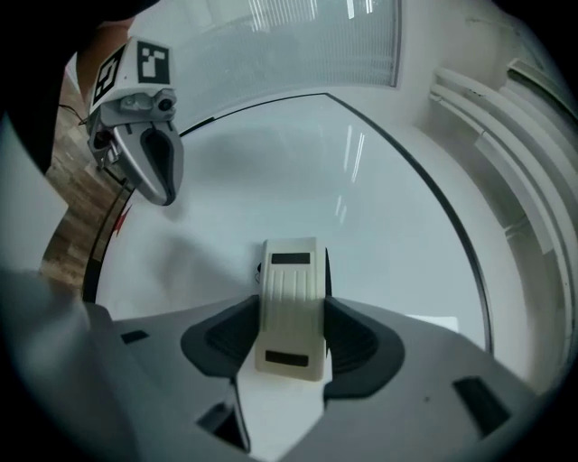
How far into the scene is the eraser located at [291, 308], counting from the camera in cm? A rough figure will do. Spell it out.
nine centimetres

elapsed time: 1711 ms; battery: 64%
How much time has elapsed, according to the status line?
1711 ms

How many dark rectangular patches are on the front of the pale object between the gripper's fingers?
There are two dark rectangular patches on it.

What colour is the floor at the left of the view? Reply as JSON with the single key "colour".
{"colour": "brown"}

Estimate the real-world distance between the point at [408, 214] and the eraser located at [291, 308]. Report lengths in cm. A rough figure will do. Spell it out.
seventeen centimetres

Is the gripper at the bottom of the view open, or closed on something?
Closed on an object

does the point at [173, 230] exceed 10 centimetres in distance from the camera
yep

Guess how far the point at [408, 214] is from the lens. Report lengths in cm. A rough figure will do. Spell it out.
fourteen centimetres

